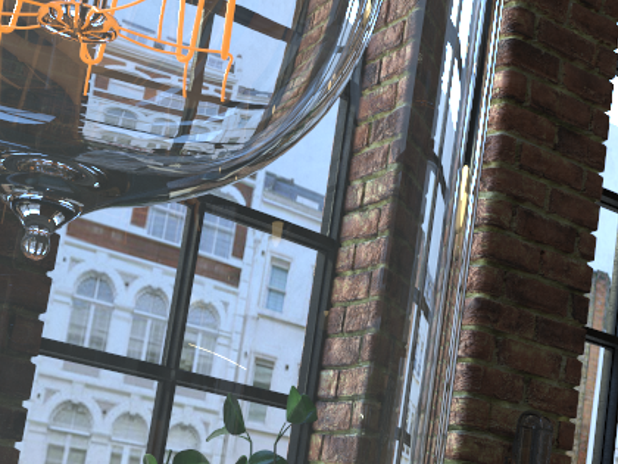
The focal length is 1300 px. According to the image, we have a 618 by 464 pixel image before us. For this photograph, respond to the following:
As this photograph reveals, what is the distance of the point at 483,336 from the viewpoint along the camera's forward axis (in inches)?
99.2

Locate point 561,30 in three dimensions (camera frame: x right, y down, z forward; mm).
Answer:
(515, -412, 2734)

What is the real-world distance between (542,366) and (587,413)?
1.91ft

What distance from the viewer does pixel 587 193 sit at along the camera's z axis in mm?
2746

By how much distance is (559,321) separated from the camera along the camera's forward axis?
2659 millimetres

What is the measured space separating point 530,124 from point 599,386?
0.83 m

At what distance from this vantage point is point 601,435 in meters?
3.16

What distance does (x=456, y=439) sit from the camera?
248cm

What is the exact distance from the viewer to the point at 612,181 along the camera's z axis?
3.26 meters

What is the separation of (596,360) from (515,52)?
90 cm

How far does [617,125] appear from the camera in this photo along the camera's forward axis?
329 cm

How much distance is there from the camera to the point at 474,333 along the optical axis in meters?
2.52

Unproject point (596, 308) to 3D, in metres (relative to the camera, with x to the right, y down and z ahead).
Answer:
(0.69, 0.19, 3.19)

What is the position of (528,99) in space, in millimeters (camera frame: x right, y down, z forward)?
(438, -264, 2658)

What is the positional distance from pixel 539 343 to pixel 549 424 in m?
0.18

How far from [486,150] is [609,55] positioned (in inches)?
16.2

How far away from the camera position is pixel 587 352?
3154 millimetres
